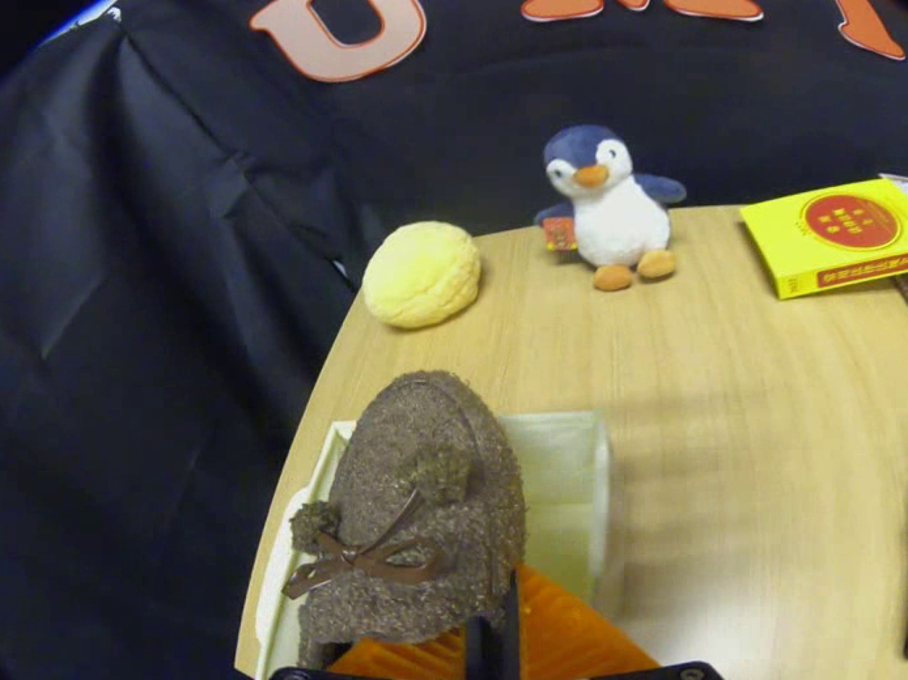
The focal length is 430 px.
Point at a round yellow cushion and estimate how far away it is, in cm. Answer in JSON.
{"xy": [421, 275], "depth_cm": 49.3}
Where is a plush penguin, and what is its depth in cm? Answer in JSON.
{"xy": [610, 209], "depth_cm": 41.9}
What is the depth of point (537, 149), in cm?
61.2
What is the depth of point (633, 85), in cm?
45.4
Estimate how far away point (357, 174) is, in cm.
73.6
